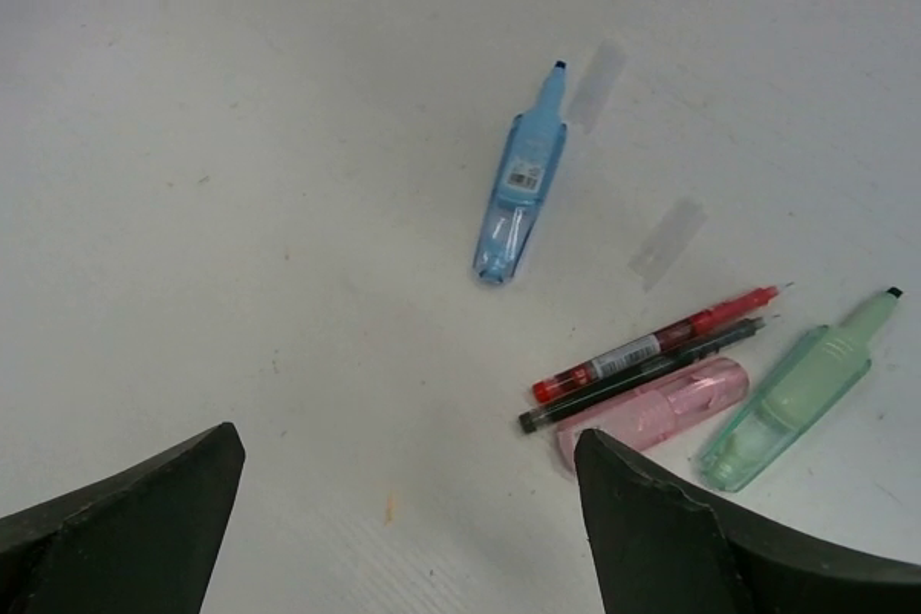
Input: From the jaws, how far left or right is the barcode label at 626,355? Round it.
Output: Right by 9 cm.
Input: how much further does the gripper need to advance to be level with the red pen
Round it.
Output: About 10 cm.
Input: Is the red pen right of the gripper or left of it?
Output: Right.
Input: How far is the blue highlighter laterally from where the fingertips are? Round it.
Output: Right by 6 cm.
